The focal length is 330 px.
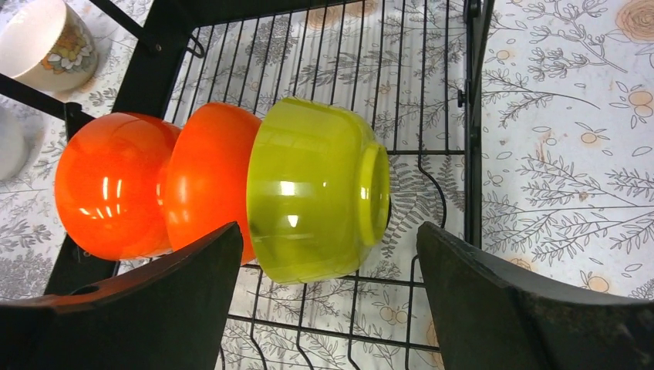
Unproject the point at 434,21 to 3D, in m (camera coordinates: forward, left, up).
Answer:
(0.292, -0.092, 0.147)

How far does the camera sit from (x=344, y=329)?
0.235 meters

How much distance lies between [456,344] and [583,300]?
5.1 centimetres

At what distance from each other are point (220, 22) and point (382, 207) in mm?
320

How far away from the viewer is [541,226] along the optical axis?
218mm

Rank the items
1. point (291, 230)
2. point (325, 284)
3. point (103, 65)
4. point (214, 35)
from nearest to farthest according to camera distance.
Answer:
point (291, 230) < point (325, 284) < point (214, 35) < point (103, 65)

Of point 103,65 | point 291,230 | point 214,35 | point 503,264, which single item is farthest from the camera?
point 103,65

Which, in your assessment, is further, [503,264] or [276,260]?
[276,260]

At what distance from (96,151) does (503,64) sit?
295 millimetres

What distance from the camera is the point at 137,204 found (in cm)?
19.9

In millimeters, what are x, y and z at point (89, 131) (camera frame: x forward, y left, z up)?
(207, 151, 36)

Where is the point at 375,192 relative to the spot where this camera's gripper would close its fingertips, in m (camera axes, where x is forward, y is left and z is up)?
(0.019, -0.023, 0.017)

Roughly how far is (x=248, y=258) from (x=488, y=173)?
17.5cm

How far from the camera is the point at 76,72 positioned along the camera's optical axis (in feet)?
1.297

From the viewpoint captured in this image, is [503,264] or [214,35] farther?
[214,35]

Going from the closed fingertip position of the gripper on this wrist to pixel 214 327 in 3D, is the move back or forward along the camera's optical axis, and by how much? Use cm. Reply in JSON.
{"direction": "back", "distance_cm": 3.4}

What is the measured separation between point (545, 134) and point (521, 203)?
0.054 meters

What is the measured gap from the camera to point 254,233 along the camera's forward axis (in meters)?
0.158

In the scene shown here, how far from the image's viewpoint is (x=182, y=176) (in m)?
0.167

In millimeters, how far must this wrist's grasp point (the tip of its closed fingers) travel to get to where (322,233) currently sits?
8

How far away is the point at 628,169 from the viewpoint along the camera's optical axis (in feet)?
0.697

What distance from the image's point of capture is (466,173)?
0.238 metres

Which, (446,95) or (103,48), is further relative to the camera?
(103,48)

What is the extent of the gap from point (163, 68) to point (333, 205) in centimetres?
25.6

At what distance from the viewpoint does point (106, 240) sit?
0.196 m

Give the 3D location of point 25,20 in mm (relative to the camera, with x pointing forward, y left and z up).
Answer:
(408, 376, 208)

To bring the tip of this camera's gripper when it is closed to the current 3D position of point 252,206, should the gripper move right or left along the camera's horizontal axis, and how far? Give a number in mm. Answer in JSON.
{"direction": "left", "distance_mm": 35}
